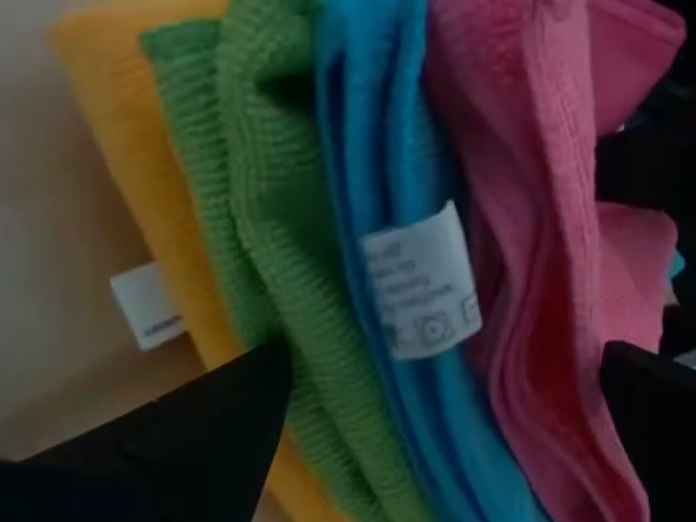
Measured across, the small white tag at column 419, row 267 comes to 2 centimeters.
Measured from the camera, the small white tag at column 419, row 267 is 9 centimeters away.
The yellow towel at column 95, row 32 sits 10 centimeters from the camera.
